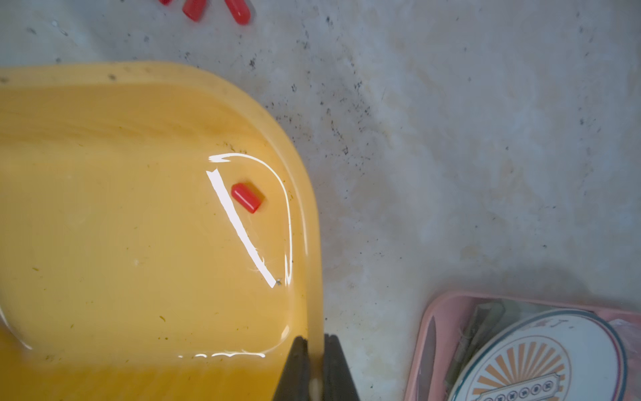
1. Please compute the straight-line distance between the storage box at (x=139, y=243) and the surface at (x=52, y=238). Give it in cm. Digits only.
5.5
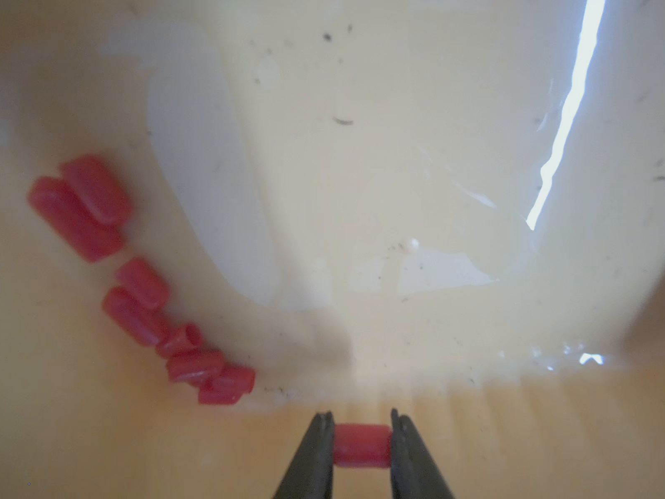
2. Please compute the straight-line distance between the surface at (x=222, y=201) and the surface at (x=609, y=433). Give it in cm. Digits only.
15.6
